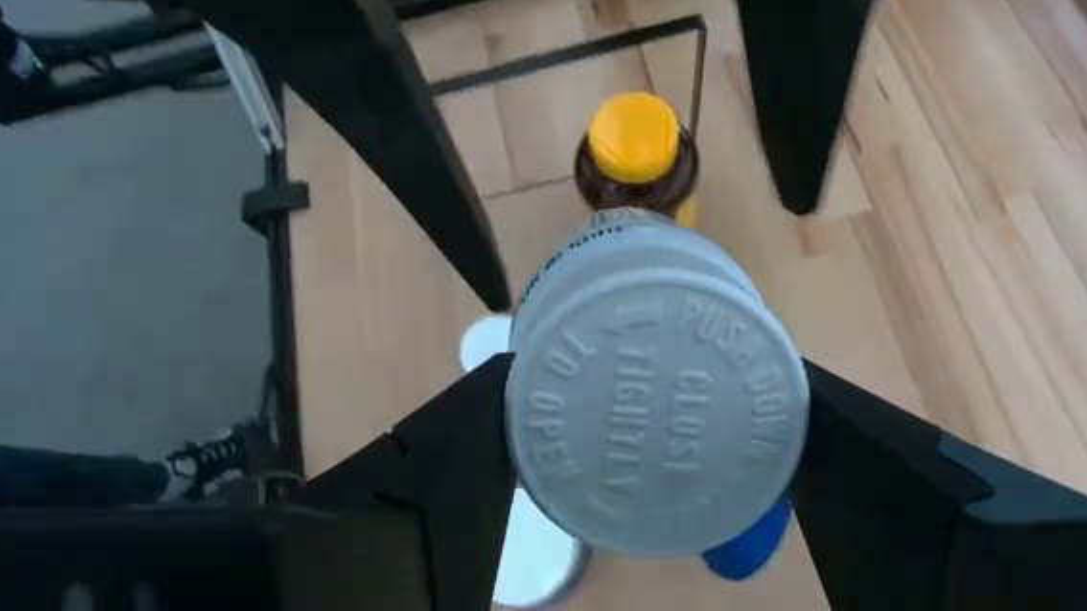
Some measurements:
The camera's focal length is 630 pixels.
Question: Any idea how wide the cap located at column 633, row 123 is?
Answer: 4.7 cm

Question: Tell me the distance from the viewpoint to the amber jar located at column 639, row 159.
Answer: 32.3 cm

